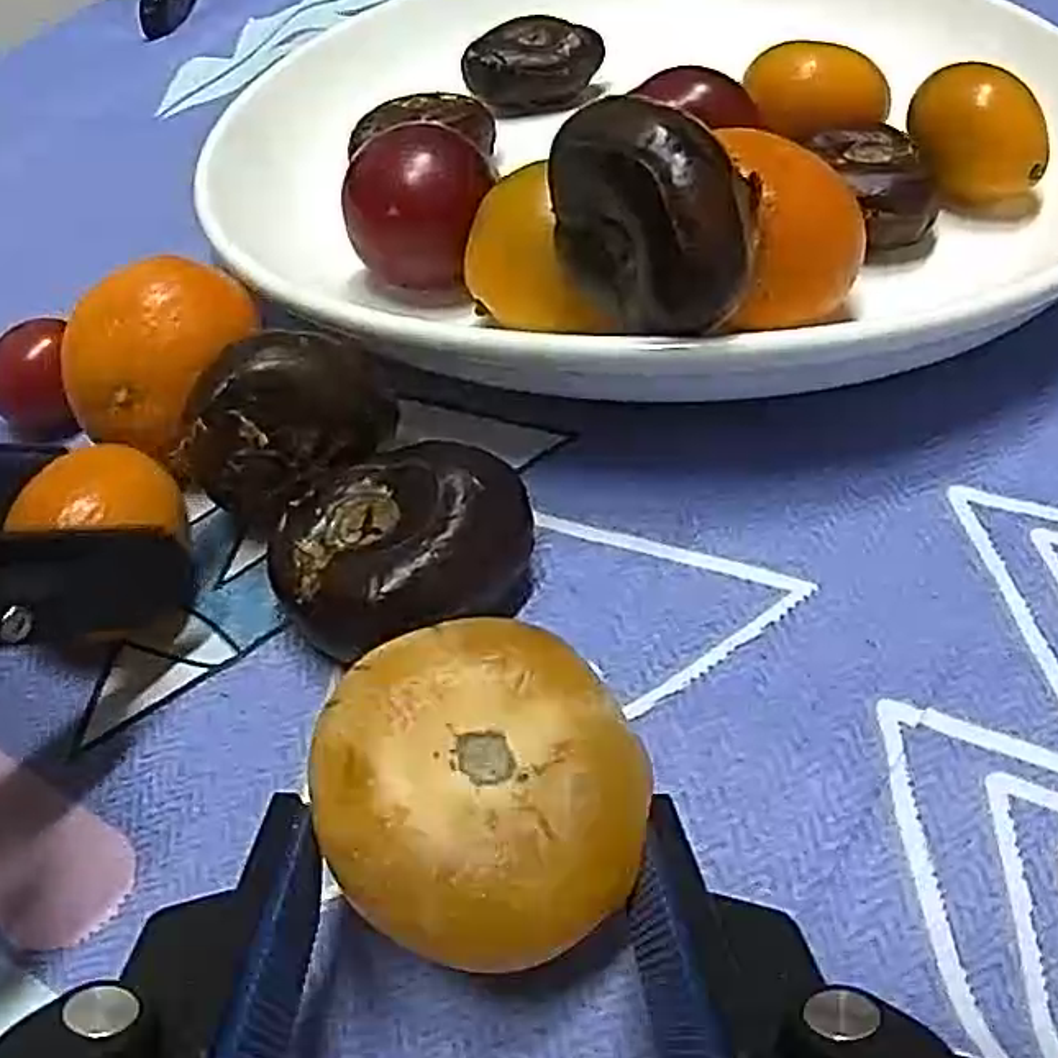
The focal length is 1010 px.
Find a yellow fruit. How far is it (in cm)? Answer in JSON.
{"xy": [481, 793], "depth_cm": 10.9}
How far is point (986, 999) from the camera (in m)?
0.114
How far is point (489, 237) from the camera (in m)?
0.197
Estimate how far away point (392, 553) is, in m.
0.163
